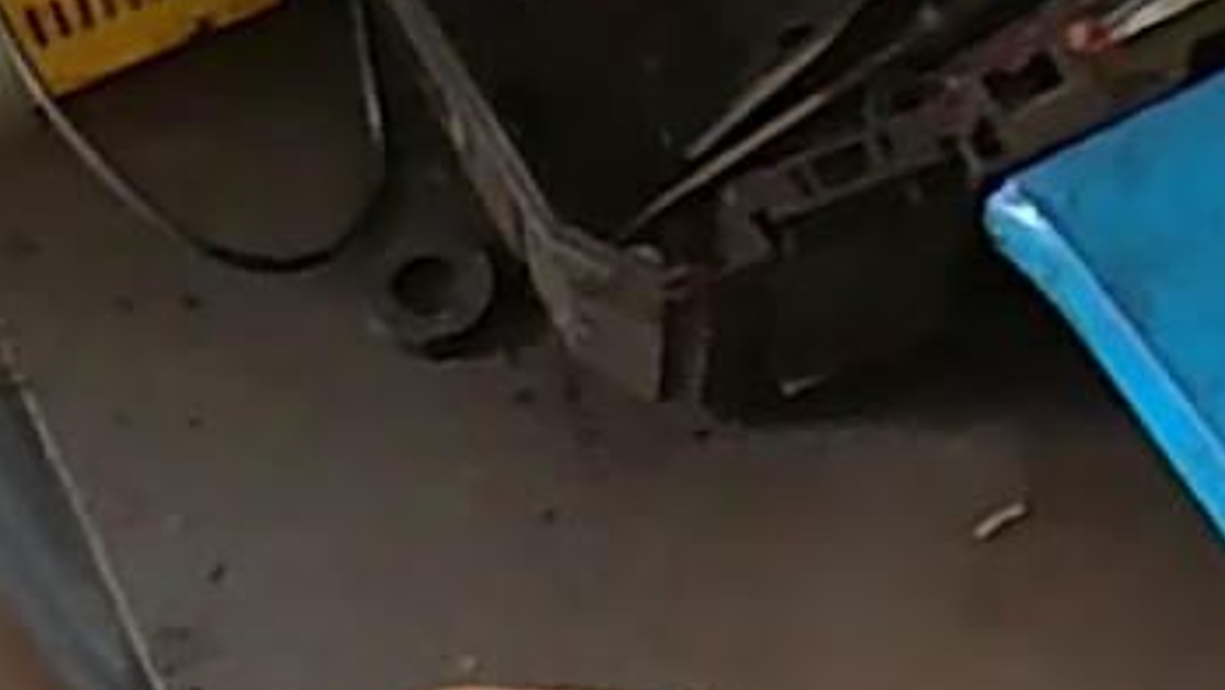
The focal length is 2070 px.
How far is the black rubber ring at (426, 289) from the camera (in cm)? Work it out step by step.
Edges: (369, 295), (499, 295)
True size ≈ 3.9 cm
Size in pixels = 499 - 369 = 130 px
Depth = focal length · true size / size in pixels = 2070 · 3.9 / 130 = 62.1 cm
